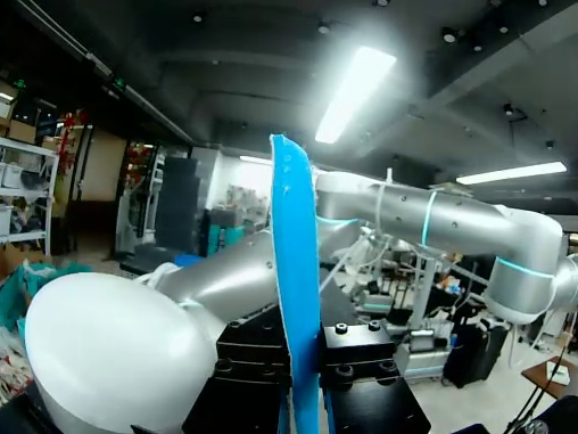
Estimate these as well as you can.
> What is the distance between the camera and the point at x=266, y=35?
185.3 centimeters.
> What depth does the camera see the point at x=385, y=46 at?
165.3 centimeters.
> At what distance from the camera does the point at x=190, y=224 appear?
168.5 centimeters.
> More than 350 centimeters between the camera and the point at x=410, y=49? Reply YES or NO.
NO.
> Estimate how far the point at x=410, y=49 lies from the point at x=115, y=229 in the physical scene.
464.1 centimeters.
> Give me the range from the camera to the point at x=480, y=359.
116.4 centimeters.
